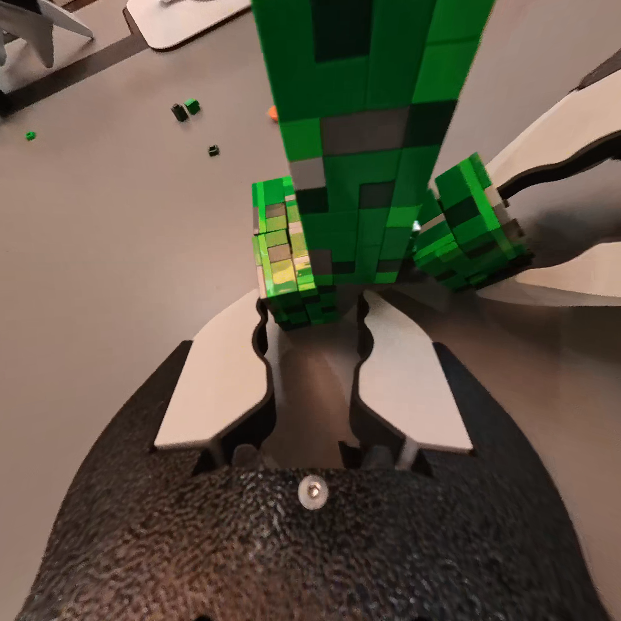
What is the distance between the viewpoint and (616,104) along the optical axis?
90mm

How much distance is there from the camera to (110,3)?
1.181 feet

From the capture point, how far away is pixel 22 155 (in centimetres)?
26.4

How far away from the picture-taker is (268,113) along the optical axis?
0.226 m

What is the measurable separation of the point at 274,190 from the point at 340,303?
71 millimetres

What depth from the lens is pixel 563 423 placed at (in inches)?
4.63

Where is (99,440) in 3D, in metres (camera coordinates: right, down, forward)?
(-0.050, 0.031, 0.062)

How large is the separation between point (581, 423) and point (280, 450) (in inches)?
5.46

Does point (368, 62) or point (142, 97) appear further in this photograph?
point (142, 97)

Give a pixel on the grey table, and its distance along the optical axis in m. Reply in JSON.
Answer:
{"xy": [101, 235], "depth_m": 0.207}

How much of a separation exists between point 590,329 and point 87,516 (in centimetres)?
19.9

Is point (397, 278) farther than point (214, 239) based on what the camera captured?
No

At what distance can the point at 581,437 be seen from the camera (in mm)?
115

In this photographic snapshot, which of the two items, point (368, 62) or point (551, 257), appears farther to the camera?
point (551, 257)

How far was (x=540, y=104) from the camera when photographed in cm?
18.1

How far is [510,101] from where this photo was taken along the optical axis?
18.6 centimetres

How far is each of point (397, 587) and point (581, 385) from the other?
14.0cm

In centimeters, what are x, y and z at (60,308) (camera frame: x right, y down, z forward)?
(-18.0, -0.2, 18.8)
